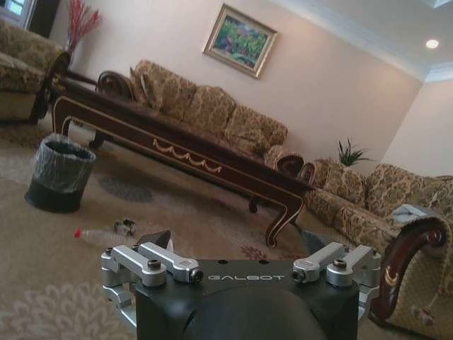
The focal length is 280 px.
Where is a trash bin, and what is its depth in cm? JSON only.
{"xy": [64, 166], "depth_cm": 113.5}
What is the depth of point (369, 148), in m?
3.951
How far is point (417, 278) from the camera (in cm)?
140.7
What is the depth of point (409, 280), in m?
1.417
